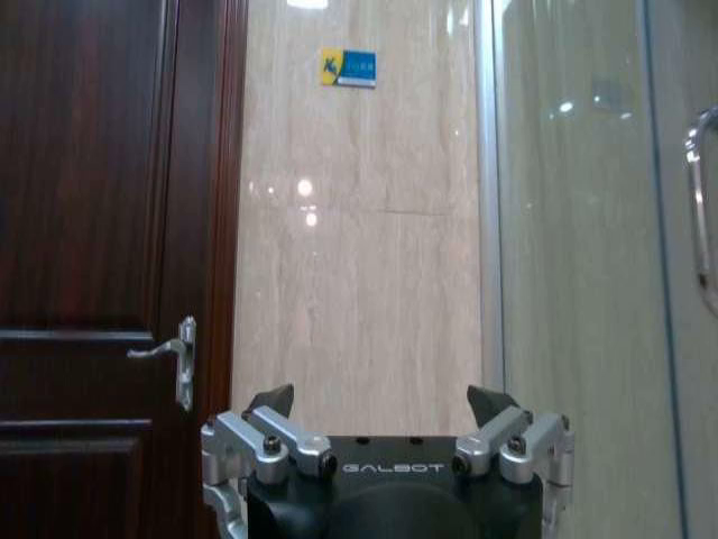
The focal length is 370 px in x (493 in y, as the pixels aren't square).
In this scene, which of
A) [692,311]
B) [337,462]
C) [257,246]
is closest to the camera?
[337,462]

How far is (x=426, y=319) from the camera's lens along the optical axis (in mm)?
749

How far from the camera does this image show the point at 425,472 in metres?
0.128

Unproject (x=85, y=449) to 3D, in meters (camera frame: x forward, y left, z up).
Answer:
(0.737, 0.571, -0.262)

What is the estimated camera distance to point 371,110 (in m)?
0.780

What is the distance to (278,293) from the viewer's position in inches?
28.24

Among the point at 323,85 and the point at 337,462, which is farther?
the point at 323,85

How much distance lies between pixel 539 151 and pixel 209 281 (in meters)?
0.682

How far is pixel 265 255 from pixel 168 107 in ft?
1.212

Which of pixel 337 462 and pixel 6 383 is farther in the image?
pixel 6 383

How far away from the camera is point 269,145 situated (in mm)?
746

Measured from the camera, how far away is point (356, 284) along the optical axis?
0.738 metres

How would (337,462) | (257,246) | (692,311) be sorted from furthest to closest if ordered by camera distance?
1. (257,246)
2. (692,311)
3. (337,462)

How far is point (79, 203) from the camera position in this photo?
784 mm

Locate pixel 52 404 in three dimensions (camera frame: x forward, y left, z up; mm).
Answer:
(741, 642, -195)

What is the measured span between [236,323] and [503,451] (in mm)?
644

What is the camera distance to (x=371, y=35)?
2.621 feet

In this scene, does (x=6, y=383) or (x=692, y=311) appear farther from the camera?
(x=6, y=383)

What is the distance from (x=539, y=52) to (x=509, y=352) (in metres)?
0.472

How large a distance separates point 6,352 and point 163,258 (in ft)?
1.089

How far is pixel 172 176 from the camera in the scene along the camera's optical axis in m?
0.808

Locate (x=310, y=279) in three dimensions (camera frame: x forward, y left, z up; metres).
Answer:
(0.728, 0.112, -0.003)

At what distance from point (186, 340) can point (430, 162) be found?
23.02 inches
